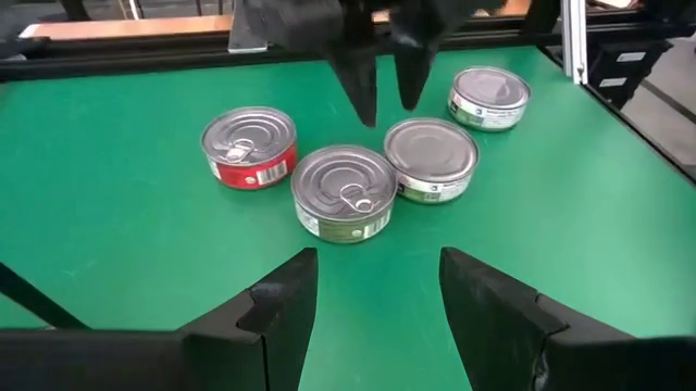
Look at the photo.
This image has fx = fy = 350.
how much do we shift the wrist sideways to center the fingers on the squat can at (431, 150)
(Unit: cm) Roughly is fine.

6 cm right

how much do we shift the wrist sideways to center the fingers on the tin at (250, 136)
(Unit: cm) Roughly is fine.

10 cm left

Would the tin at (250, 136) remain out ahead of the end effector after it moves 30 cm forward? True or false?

false

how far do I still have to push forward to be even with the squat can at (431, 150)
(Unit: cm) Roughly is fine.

21 cm

